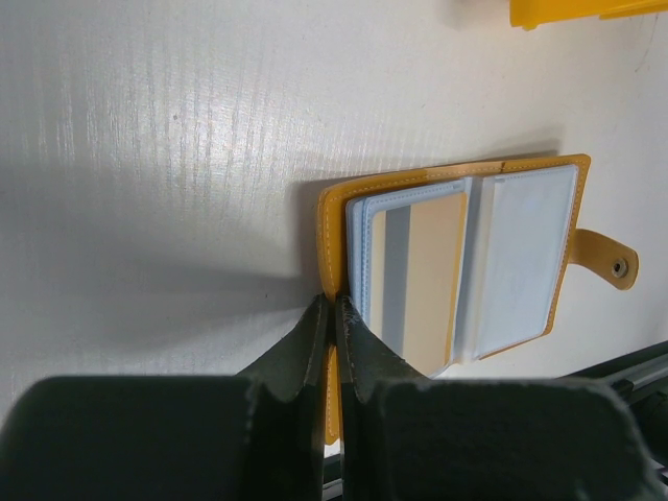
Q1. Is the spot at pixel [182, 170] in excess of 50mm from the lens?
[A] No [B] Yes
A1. B

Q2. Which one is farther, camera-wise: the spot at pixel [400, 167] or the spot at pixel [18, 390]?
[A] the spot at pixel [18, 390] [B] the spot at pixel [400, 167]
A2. B

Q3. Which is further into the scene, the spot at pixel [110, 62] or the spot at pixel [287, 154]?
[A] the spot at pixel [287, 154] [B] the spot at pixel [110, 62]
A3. A

